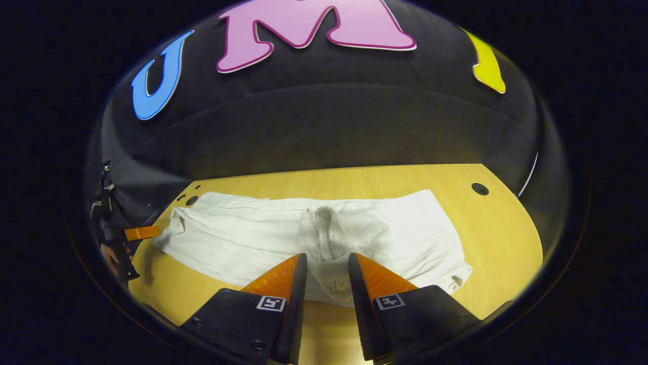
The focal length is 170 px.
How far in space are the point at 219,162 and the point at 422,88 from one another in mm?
571

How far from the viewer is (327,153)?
1.280 feet

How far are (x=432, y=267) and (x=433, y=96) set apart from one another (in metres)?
0.352

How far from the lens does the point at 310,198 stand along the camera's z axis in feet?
1.180

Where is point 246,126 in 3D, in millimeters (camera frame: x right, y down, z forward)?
(-181, -157, 322)

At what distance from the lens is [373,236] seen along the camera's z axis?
8.91 inches

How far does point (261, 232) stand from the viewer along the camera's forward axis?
0.917 ft

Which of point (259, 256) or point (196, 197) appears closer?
point (259, 256)

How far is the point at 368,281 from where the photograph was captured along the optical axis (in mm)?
88

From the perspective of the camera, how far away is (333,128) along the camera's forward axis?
0.328 meters

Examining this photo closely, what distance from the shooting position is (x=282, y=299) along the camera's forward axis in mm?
62

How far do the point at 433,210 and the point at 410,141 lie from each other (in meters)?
0.198

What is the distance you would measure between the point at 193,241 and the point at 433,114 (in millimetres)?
622

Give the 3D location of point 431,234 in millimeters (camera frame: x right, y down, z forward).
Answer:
(167, 86, 206)

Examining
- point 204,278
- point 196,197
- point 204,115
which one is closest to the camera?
point 204,278

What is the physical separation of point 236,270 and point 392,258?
25.2 cm

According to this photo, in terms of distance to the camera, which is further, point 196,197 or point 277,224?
point 196,197

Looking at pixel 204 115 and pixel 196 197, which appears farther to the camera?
pixel 196 197

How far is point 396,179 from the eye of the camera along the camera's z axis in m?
0.378

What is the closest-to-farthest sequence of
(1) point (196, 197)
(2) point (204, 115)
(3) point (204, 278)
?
(3) point (204, 278)
(2) point (204, 115)
(1) point (196, 197)

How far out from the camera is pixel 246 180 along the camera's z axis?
0.450 metres

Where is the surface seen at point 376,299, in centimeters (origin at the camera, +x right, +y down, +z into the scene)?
(2.6, 6.5, 6.0)

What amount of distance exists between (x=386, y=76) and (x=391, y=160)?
0.242m
